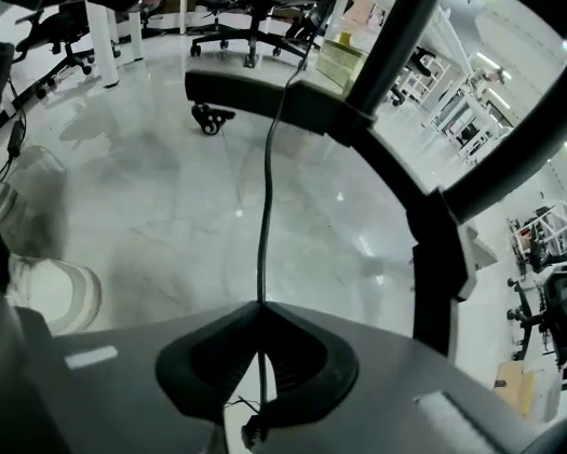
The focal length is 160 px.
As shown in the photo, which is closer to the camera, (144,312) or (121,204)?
(144,312)

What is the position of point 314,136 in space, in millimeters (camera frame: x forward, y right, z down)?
(382, 83, -228)

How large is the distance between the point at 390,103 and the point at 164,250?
184.4cm

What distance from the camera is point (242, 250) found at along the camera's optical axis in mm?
206

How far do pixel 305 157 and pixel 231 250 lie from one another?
24.5 cm

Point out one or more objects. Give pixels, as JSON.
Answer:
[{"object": "cable", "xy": [268, 200]}]

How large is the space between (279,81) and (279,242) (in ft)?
2.256

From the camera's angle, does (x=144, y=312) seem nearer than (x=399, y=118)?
Yes

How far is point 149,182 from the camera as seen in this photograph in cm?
20.0

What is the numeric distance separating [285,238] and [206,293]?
0.127 m

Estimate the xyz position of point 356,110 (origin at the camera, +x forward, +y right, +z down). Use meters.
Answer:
(0.204, 0.113, -0.170)

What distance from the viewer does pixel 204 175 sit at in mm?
236

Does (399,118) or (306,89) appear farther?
(399,118)

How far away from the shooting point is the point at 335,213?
28.1cm

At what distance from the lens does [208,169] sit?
24.3 cm

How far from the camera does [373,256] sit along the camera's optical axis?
26.3 centimetres

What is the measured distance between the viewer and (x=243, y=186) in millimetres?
248

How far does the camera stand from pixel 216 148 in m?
0.267
